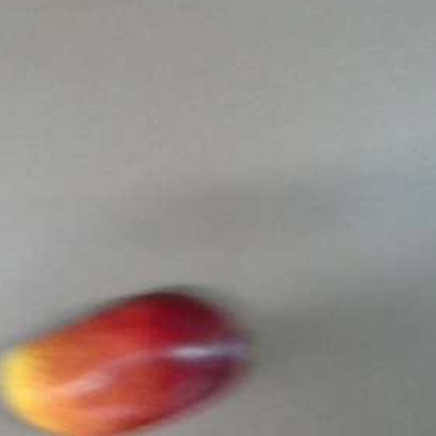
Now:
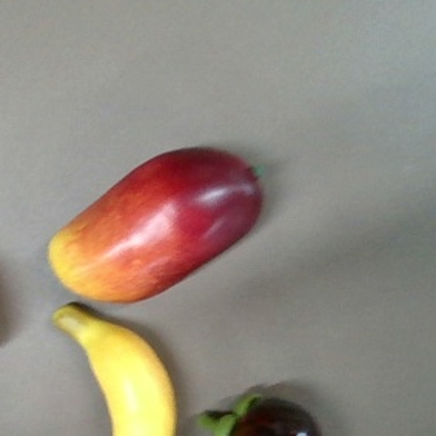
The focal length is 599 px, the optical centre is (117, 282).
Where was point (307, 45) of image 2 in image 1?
[315, 212]
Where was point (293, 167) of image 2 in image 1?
[273, 328]
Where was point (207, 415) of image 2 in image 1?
out of view
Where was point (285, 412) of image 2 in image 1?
out of view
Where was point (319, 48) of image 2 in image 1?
[326, 218]
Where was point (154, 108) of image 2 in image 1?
[147, 231]
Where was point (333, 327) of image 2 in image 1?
out of view
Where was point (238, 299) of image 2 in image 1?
out of view
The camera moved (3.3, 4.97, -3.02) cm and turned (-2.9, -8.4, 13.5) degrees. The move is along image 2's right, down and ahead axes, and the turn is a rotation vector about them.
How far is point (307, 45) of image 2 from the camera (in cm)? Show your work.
Match in image 1: (315, 212)
Lens distortion: small
Corrected for the turn = (315, 212) rotated by (2.9, 8.4, -13.5) degrees = (392, 118)
Disparity in x = 392 − 307 = 85 px
Pixels from centre = 392 − 117 = 275 px
Depth = (focal length × move right − pixels from centre × move ahead) / disparity = (599 × 3.3 − 275 × (-3.02)) / 85 = (1976.7 − (-830.5)) / 85 = 2807.2 / 85 = 33.0 cm
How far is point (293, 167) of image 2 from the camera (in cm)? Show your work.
Match in image 1: (273, 328)
Lens distortion: small
Corrected for the turn = (273, 328) rotated by (2.9, 8.4, -13.5) degrees = (373, 249)
Disparity in y = 249 − 167 = 82 px
Pixels from centre = 249 − 282 = -33 px
Depth = (focal length × move down − pixels from centre × move ahead) / disparity = (599 × 4.97 − (-33) × (-3.02)) / 82 = (2977.03 − 99.66) / 82 = 2877.37 / 82 = 35.1 cm
